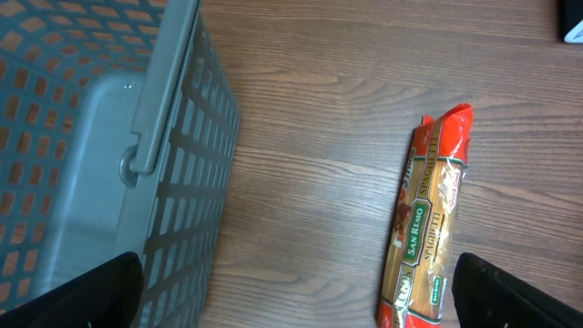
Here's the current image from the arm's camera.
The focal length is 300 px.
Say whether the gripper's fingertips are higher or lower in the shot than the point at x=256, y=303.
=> higher
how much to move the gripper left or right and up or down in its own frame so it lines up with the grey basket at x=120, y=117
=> 26.1 centimetres left, then 5.8 centimetres down
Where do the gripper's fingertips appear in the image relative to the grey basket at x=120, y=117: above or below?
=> below
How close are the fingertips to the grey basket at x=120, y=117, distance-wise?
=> approximately 44.7 centimetres
